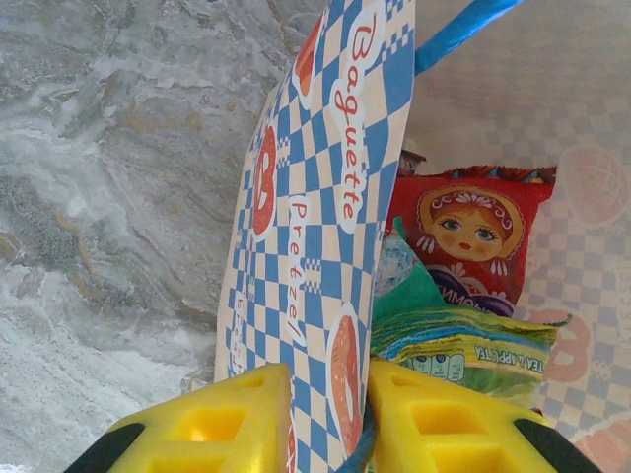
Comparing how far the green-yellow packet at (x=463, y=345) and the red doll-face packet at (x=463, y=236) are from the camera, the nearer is the green-yellow packet.
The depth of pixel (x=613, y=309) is 24.8 cm.
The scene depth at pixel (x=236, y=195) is 33.0 cm.
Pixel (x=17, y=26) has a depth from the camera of 26.4 cm.
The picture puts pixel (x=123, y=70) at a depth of 29.3 cm.
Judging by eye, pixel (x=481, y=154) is 31.6 cm from the camera.
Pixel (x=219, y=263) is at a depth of 32.4 cm.
